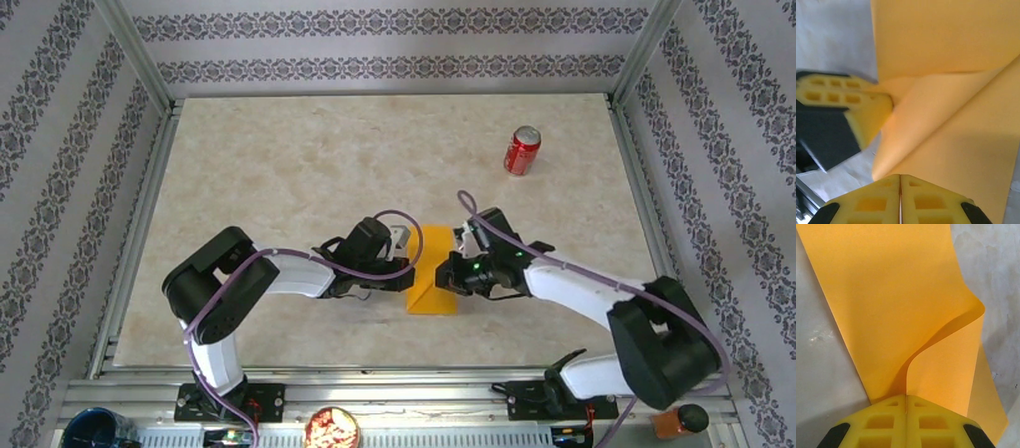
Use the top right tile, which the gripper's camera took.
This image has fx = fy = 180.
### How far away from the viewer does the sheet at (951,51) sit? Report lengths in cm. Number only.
10.4

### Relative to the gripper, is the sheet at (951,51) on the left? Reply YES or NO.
NO

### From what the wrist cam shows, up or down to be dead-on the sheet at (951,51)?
up

